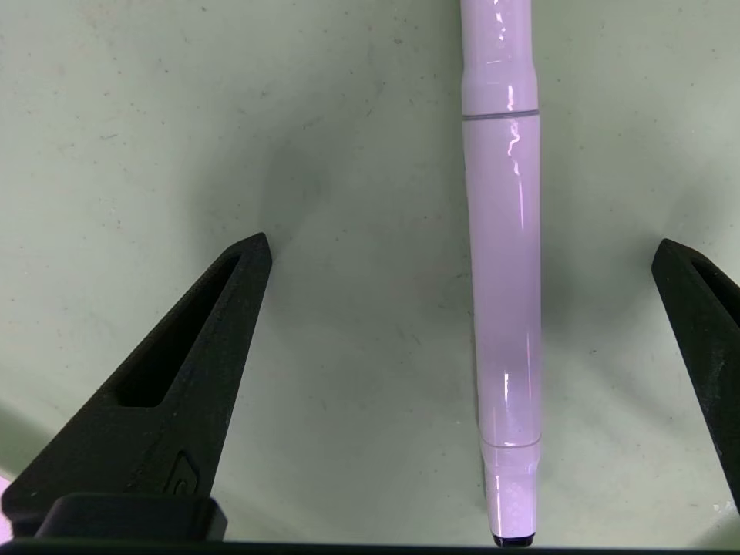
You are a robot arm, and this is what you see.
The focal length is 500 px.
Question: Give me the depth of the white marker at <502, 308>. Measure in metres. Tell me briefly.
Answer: The z-distance from the camera to the white marker at <502, 308> is 0.108 metres.

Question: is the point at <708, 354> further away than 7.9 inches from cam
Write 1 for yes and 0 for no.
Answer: 0

